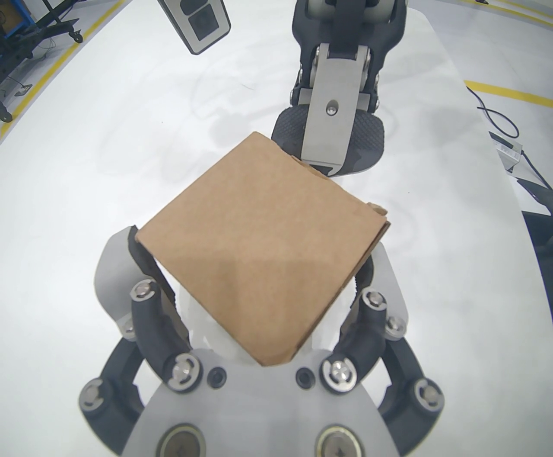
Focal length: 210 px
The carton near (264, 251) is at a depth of 0.08 m.
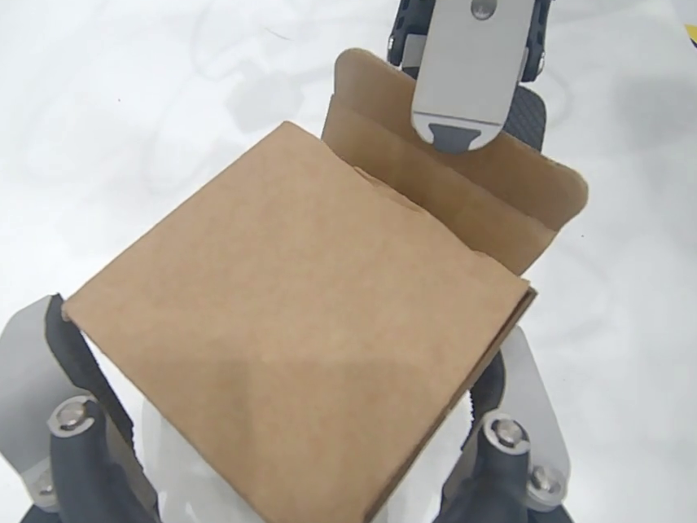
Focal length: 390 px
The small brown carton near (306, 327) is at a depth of 0.09 m.
